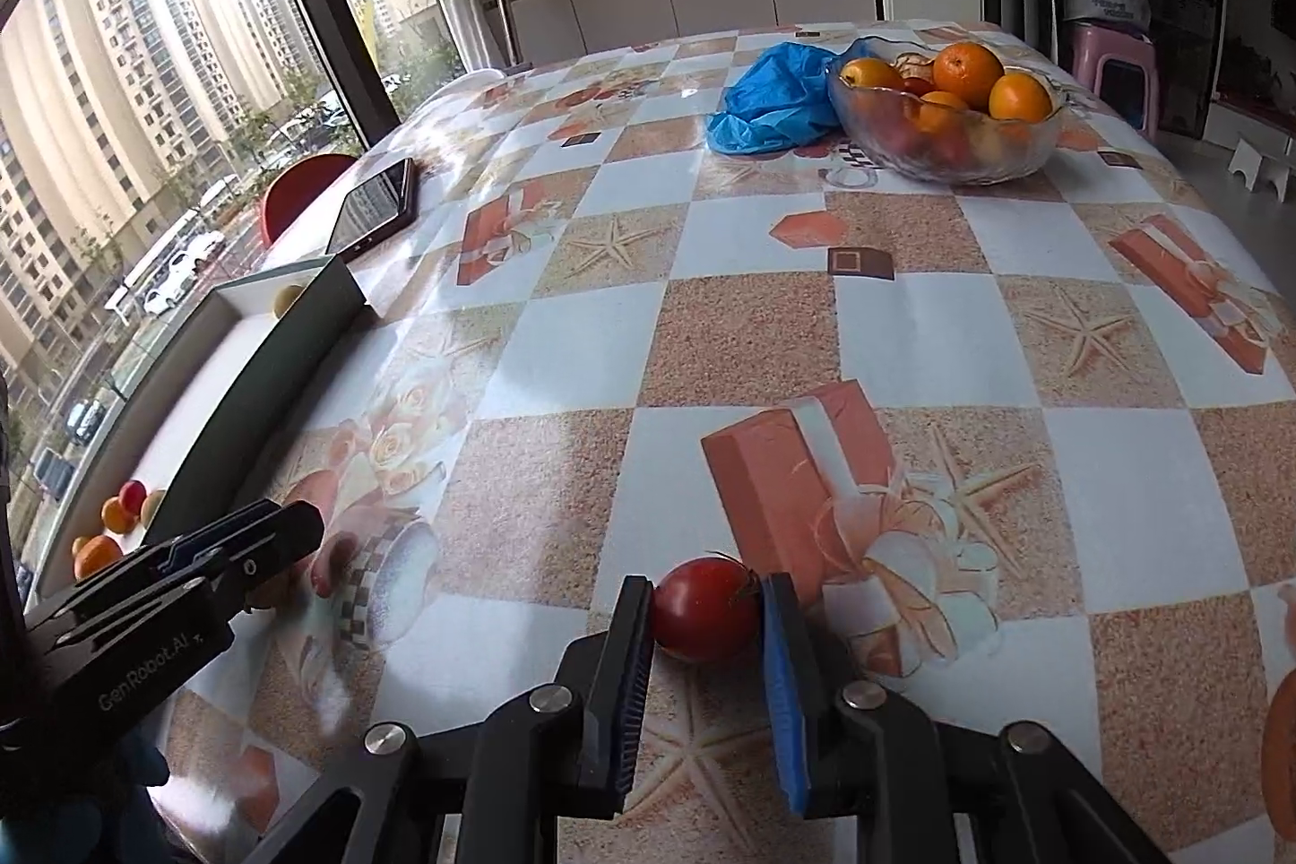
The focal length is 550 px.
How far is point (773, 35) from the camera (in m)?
0.46
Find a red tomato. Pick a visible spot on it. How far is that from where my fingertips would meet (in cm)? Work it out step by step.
Where the fingertips would meet: pixel (708, 607), depth: about 12.9 cm
Red tomato: pixel (704, 610), depth: about 10.6 cm
Forward = object depth - fingertip depth = 10.6 - 12.9 = -2.3 cm
Right of the fingertips: about -0.1 cm
Down from the fingertips: about -0.6 cm
Straight-line distance = sqrt(forward^2 + right^2 + down^2) = sqrt((-2.3)^2 + (-0.1)^2 + (-0.6)^2) = 2.4 cm
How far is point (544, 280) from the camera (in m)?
0.23
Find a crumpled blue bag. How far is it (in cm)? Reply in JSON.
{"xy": [772, 99], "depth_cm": 25.8}
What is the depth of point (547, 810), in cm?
5.6
